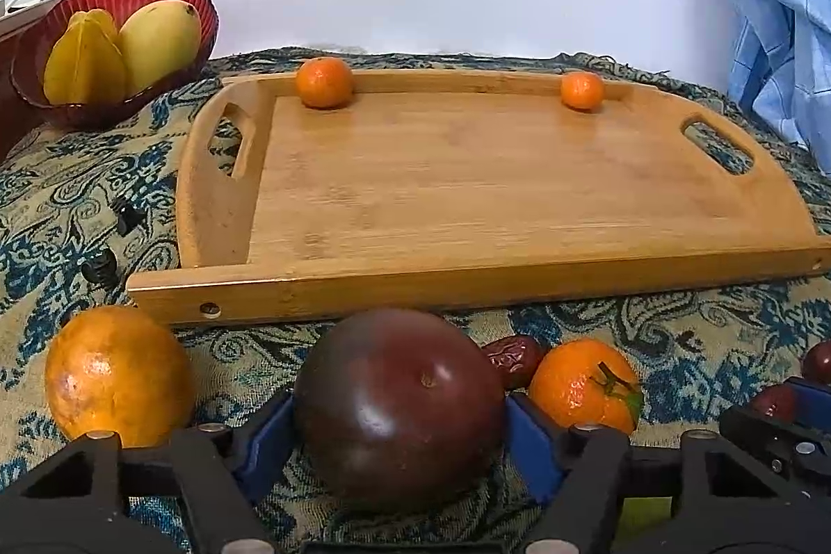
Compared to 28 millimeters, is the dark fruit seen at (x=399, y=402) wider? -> yes
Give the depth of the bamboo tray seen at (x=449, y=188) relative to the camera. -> 275 millimeters
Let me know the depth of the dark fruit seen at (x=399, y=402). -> 126 millimeters
